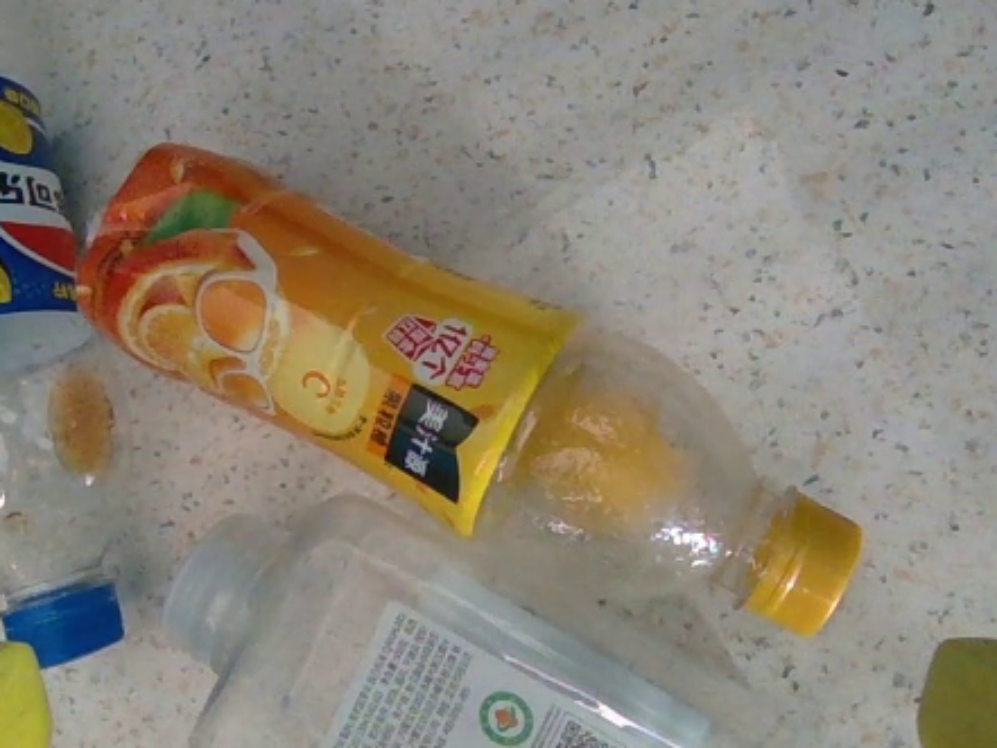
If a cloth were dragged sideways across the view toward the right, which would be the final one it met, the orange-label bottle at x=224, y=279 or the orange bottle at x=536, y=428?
the orange bottle
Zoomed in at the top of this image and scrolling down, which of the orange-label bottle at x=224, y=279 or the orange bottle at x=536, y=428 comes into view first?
the orange-label bottle
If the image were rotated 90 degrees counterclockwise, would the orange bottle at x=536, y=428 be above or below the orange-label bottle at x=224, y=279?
above
